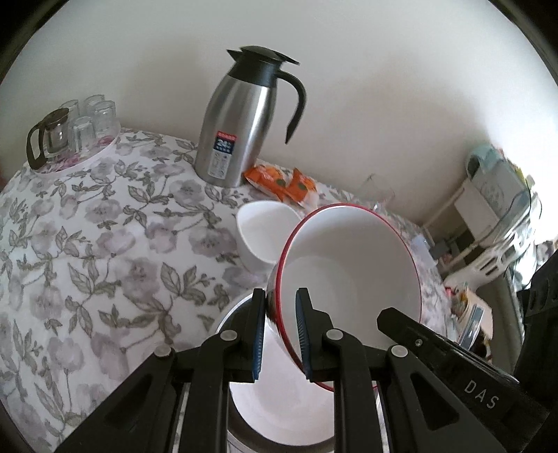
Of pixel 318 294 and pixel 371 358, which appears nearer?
pixel 371 358

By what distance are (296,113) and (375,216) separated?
0.28m

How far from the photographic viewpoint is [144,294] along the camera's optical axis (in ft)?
0.77

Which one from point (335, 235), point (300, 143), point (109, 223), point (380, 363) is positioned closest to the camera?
point (380, 363)

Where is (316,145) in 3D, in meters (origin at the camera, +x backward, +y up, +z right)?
(-0.517, 0.247, 0.100)

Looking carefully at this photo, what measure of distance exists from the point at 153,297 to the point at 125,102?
51.5cm

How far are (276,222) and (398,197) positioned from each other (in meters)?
0.52

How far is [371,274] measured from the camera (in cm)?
15.5

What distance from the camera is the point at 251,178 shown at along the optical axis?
40.8cm

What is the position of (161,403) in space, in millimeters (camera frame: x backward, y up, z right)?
(-43, -50, -35)

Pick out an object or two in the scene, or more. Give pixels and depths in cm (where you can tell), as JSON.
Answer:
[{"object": "squarish white bowl", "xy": [262, 233], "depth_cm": 36.7}, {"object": "steel thermos jug", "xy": [241, 122], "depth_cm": 31.6}, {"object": "wide grey-rimmed plate", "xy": [235, 309]}]

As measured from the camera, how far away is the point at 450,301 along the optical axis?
50.5 cm

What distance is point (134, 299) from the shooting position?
225mm

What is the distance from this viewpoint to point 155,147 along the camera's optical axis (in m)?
0.41

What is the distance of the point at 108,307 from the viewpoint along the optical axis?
201 mm

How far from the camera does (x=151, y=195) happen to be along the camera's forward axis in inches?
13.02

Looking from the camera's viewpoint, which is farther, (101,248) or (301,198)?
(301,198)

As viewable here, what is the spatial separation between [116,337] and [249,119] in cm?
37.8
